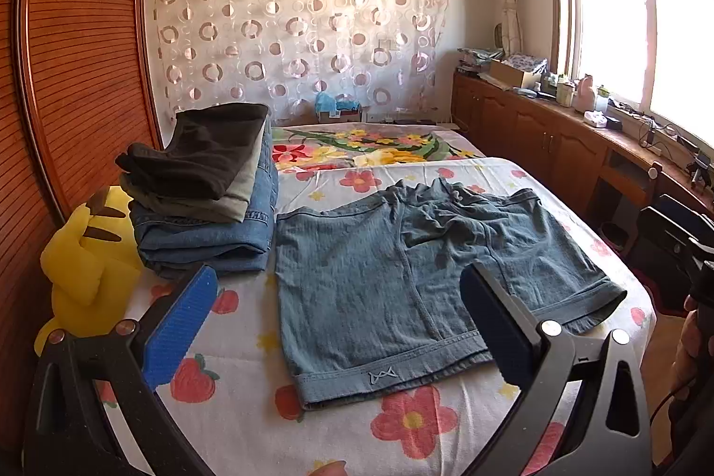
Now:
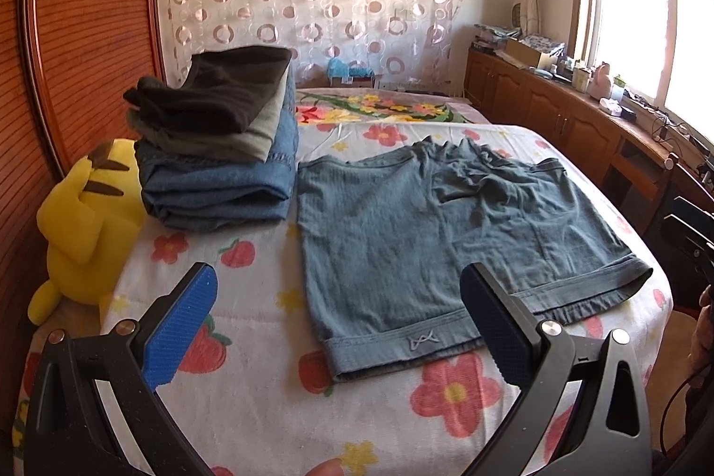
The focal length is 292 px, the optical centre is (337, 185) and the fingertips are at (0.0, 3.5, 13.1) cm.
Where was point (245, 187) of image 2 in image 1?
[226, 245]
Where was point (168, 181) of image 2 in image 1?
[160, 241]
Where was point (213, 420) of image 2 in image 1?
[206, 440]
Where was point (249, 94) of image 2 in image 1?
[226, 160]
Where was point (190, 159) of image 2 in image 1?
[178, 219]
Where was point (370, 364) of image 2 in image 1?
[333, 396]
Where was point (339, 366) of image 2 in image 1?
[307, 397]
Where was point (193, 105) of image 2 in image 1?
[176, 175]
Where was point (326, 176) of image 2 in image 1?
[301, 227]
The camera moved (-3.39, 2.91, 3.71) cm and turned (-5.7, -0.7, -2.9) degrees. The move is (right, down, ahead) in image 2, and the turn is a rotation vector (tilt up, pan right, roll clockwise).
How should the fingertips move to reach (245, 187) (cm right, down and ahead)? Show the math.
Match in image 1: (226, 245)
Lens distortion: too large to triangulate
Depth by eye ~ 29.1 cm
Right of the camera ~ -9.5 cm
Down from the camera ~ 0.3 cm
Offset = (right, down, depth) - fingertips = (-9.5, 0.3, 29.1) - (0.0, 3.5, 13.1) = (-9.5, -3.2, 16.0) cm
Is that point where the fingertips would close? no
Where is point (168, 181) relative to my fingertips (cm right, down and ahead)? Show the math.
Match in image 1: (160, 241)
Lens distortion: too large to triangulate
Depth by eye ~ 26.5 cm
Right of the camera ~ -17.4 cm
Down from the camera ~ -0.4 cm
Offset = (right, down, depth) - fingertips = (-17.4, -0.4, 26.5) - (0.0, 3.5, 13.1) = (-17.4, -3.9, 13.4) cm
Is that point where the fingertips would close? no
